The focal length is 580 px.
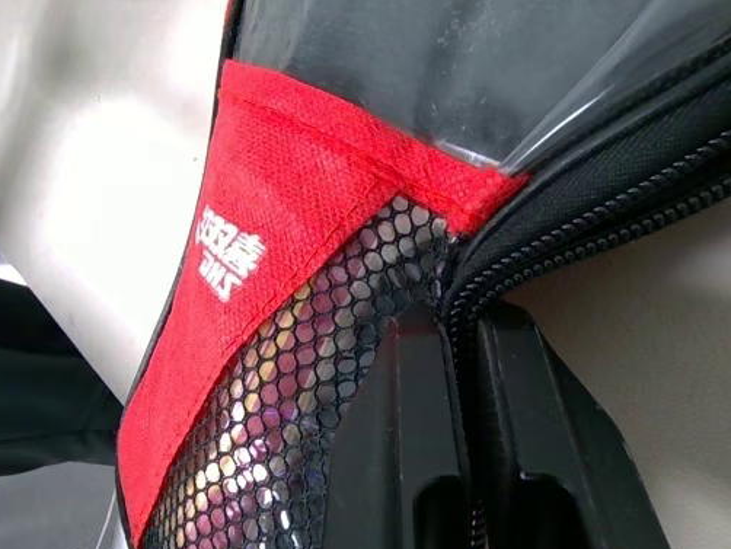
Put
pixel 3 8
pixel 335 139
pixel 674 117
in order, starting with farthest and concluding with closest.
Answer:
1. pixel 3 8
2. pixel 335 139
3. pixel 674 117

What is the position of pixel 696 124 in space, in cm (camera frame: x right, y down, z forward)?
(3.9, -1.8, 6.5)

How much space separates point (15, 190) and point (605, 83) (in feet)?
0.989

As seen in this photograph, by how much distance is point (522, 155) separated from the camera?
82 millimetres

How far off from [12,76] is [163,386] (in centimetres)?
26.6

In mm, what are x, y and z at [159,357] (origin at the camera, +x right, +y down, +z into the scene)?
(-49, 20, 141)

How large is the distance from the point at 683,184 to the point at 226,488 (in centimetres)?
9.8

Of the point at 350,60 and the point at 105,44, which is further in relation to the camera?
the point at 105,44

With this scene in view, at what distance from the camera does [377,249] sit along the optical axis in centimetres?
9.6

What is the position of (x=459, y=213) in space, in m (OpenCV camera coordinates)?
(0.014, -0.009, 0.086)

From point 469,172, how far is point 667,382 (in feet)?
0.154

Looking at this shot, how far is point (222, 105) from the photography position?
5.29 inches

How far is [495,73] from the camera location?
0.306 ft

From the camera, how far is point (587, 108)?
74 mm

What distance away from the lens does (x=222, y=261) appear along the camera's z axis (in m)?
0.121

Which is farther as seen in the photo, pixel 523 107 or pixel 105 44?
pixel 105 44

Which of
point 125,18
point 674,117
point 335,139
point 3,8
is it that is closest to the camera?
point 674,117

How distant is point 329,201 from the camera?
0.103 m

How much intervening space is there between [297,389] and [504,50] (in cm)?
6.9

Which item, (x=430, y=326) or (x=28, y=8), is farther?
(x=28, y=8)

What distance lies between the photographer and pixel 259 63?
13.5cm

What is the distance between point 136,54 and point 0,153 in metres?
0.131

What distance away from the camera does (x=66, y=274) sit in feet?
0.810
